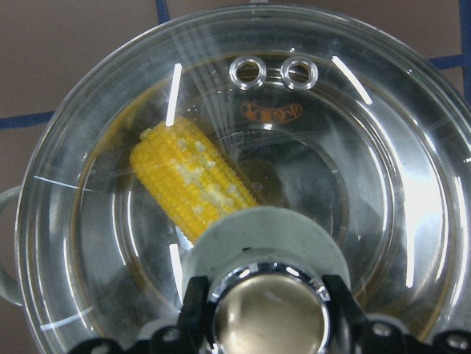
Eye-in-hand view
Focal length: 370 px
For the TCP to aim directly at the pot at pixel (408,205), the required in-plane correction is 92 millimetres right and 24 millimetres up.
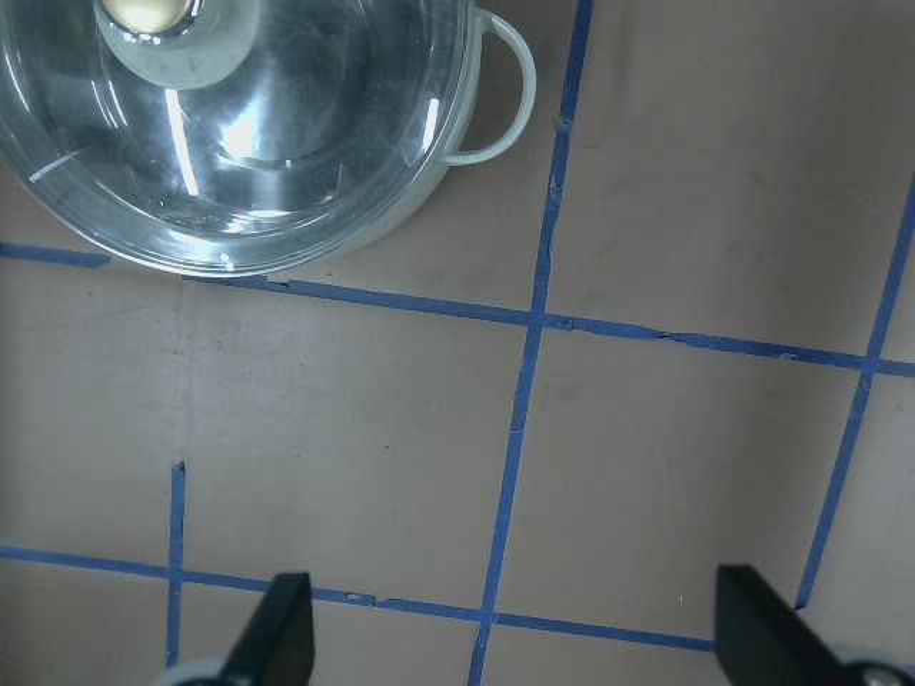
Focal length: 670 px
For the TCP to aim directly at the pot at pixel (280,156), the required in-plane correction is 120 millimetres left and 142 millimetres up.
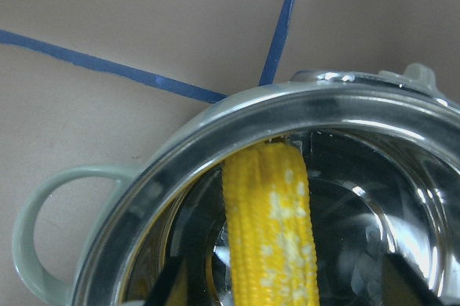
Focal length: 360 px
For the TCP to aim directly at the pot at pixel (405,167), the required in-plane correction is 83 millimetres right and 30 millimetres up.
